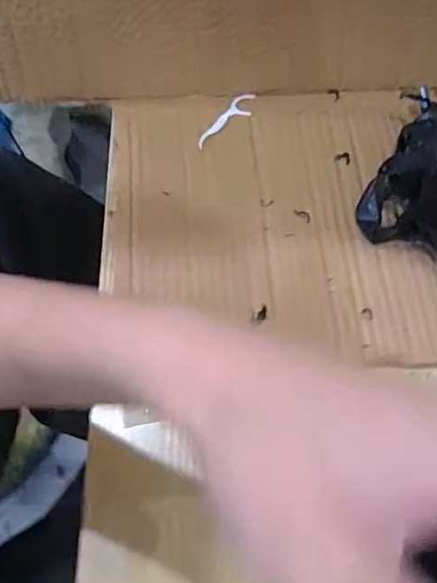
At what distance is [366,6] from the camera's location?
1.355 feet

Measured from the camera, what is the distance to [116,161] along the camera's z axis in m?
0.404

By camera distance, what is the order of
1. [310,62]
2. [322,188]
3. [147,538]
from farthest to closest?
[310,62] → [322,188] → [147,538]

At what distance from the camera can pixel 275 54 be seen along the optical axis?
44.1cm

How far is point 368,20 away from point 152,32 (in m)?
0.155

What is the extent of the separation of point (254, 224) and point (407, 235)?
10.0 cm

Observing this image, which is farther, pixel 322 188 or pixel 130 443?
pixel 322 188

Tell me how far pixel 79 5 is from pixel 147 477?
315mm

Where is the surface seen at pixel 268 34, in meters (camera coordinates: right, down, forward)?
(0.036, -0.188, 0.427)

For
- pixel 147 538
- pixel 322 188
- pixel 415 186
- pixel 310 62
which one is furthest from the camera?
pixel 310 62

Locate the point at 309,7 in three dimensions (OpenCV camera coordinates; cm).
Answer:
(6.4, -19.8, 41.1)

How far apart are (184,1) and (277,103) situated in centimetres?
9.9

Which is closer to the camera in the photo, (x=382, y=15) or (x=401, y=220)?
(x=401, y=220)

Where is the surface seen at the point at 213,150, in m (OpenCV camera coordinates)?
(-0.004, -0.101, 0.416)

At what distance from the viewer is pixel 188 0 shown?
1.317 feet

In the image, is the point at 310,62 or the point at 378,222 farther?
the point at 310,62

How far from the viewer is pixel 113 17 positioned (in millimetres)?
408

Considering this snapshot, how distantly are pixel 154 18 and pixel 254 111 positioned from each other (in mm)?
97

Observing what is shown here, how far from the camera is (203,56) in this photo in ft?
1.453

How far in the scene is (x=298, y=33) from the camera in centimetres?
42.8

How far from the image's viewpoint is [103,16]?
40.6 centimetres

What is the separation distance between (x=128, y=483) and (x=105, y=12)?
0.316m

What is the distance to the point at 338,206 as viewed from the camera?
1.312ft
